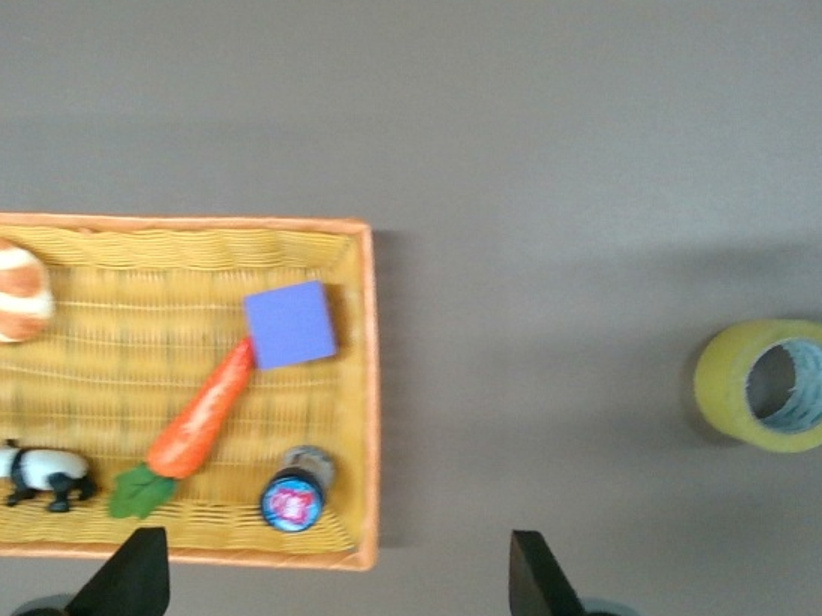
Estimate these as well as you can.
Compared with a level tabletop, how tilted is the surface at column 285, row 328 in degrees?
2

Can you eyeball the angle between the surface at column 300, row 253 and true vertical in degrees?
26

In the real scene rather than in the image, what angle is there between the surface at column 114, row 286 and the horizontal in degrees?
1

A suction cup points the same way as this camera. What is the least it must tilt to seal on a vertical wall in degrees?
87

